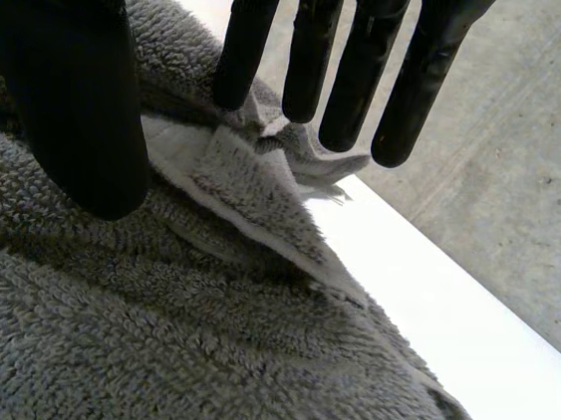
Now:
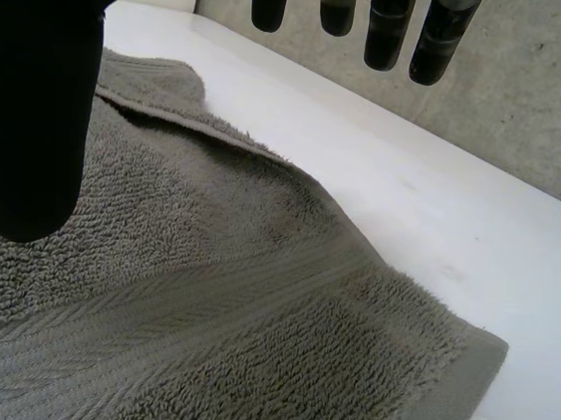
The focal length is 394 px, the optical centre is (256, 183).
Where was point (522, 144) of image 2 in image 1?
[516, 272]
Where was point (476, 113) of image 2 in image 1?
[475, 229]
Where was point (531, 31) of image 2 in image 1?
[542, 164]
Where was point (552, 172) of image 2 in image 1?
[542, 308]
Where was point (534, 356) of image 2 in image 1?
out of view
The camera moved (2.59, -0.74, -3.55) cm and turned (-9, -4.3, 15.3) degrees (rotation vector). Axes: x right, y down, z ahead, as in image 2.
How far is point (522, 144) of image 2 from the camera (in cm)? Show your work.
Match in image 1: (516, 272)
Lens distortion: small
With the camera's turn undone = (516, 272) rotated by (9, 4.3, -15.3) degrees = (565, 134)
Disparity in x = 565 − 522 = 43 px
Pixels from centre = 565 − 256 = 309 px
Depth = (focal length × move right − pixels from centre × move ahead) / disparity = (394 × 2.59 − 309 × (-3.55)) / 43 = (1020.46 − (-1096.95)) / 43 = 2117.41 / 43 = 49.2 cm
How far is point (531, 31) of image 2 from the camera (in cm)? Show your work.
Match in image 1: (542, 164)
Lens distortion: small
With the camera's turn undone = (542, 164) rotated by (9, 4.3, -15.3) degrees = (576, 11)
Disparity in x = 576 − 531 = 45 px
Pixels from centre = 576 − 256 = 320 px
Depth = (focal length × move right − pixels from centre × move ahead) / disparity = (394 × 2.59 − 320 × (-3.55)) / 45 = (1020.46 − (-1136)) / 45 = 2156.46 / 45 = 47.9 cm
